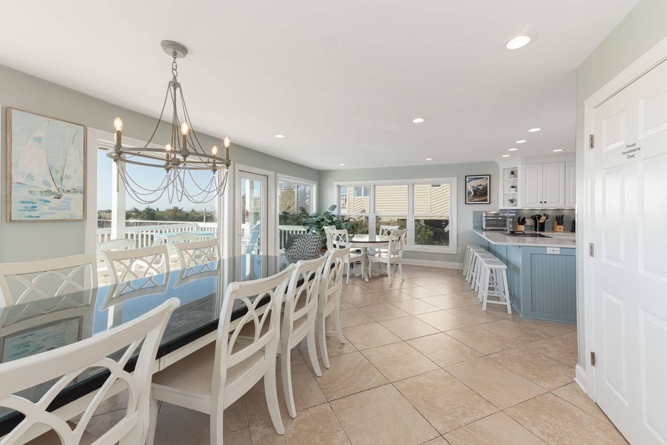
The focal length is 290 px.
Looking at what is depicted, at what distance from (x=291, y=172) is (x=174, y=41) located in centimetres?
444

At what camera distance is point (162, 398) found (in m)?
1.33

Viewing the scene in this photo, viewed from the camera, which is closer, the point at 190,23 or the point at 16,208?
the point at 190,23

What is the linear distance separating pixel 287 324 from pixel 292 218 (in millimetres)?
4928

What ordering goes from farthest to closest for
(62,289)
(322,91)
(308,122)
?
(308,122)
(322,91)
(62,289)

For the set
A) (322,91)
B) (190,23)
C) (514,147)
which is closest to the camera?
(190,23)

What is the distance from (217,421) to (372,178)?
250 inches

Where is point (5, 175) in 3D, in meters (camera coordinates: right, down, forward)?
(-2.48, -0.35, 2.21)

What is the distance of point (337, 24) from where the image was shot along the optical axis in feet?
5.57

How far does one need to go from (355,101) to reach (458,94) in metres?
0.95

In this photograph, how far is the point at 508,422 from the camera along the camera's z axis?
173 centimetres

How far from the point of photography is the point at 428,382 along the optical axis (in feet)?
6.98

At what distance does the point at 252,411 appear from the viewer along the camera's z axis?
1.82 m

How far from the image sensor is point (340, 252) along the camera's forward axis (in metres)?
2.38

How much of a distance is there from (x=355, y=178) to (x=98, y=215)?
526 centimetres

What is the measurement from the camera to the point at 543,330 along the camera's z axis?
122 inches

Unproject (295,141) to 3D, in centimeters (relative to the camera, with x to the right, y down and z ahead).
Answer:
(-58, -124, 450)

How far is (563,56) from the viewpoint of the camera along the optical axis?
2.05 metres

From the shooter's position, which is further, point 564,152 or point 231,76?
point 564,152

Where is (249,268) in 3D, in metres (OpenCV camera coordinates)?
(-0.73, 0.40, 2.56)

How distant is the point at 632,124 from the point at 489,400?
5.96ft

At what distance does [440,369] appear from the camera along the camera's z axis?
2307 millimetres
